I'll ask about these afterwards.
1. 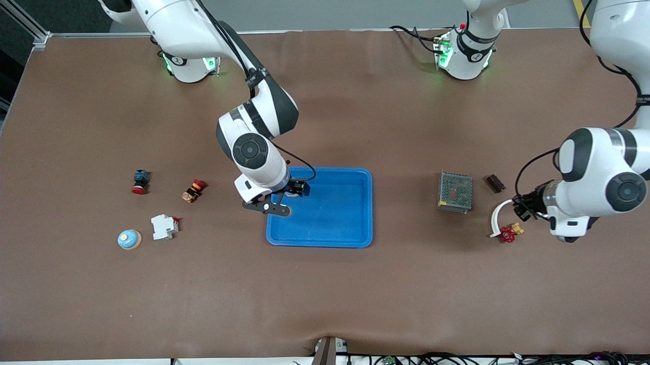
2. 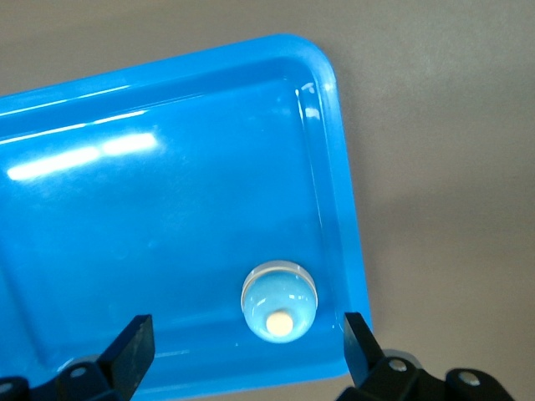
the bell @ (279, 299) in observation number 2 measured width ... 0.061 m
